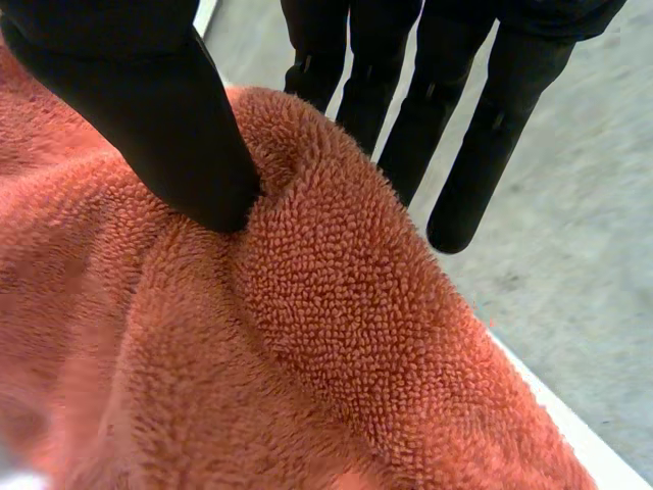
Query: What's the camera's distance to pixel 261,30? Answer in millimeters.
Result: approx. 770 mm
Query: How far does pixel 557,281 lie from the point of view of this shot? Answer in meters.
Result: approx. 0.497 m
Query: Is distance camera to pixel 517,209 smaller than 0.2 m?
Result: nope
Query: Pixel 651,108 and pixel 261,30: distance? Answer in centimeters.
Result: approx. 63.9 cm
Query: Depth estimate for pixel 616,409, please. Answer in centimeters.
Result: approx. 47.0 cm
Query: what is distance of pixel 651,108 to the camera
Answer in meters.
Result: approx. 0.430 m
